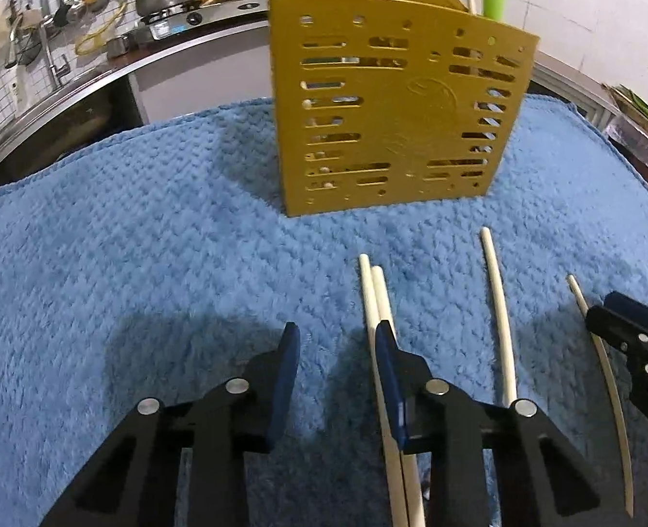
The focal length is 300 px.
Relative to the camera, the spot at x=502, y=178 sits at a depth of 21.6 cm.
Depth comparison of the spot at x=244, y=87 and the spot at x=205, y=354: the farther is the spot at x=244, y=87.
Depth-wise, of the spot at x=318, y=355 and the spot at x=220, y=15, the nearer is the spot at x=318, y=355.
In camera coordinates, the yellow slotted utensil holder at x=395, y=119 has a depth of 14.1 cm.
From where the picture was taken, the spot at x=480, y=348 is about 13.2 cm away.
